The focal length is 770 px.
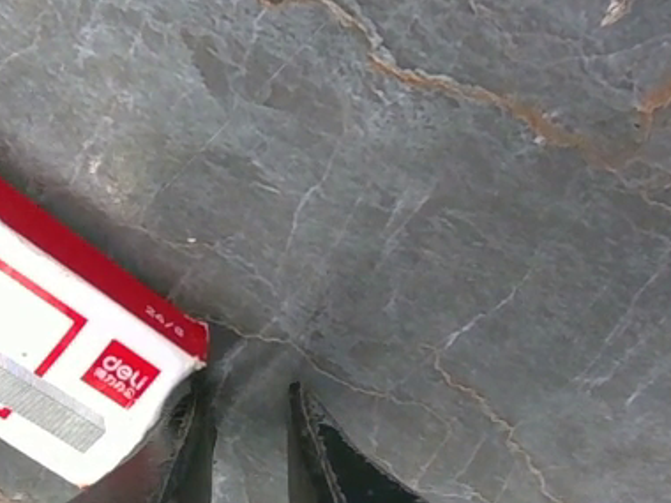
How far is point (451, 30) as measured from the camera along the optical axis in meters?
0.126

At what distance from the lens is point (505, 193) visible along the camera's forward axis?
137 millimetres

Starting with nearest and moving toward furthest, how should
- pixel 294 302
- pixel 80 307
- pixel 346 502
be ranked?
pixel 346 502 < pixel 80 307 < pixel 294 302

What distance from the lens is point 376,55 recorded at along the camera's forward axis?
126mm

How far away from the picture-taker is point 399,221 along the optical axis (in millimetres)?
137

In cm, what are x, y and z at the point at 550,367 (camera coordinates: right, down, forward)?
(4.1, 2.3, 15.2)

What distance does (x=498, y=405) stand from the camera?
15.4 cm

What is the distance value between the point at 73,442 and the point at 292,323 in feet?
0.149

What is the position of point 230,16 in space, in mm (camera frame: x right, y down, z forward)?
(-17, -37, 122)

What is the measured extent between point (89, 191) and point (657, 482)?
0.130 m

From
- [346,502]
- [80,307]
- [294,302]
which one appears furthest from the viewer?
[294,302]

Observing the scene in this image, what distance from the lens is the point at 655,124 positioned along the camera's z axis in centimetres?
13.5

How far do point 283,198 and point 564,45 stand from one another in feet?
0.168

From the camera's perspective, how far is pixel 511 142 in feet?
0.439

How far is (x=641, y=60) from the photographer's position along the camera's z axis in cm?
13.1

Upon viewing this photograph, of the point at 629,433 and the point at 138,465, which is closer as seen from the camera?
the point at 138,465

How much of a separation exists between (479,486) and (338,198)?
0.071m

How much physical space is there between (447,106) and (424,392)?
5.5 centimetres

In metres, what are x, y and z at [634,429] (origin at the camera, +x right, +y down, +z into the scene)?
(0.060, 0.036, 0.159)

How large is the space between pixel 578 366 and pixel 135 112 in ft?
0.313

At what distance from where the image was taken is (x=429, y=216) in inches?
5.42

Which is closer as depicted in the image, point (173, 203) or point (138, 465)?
point (138, 465)

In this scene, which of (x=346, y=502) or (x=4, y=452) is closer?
(x=346, y=502)
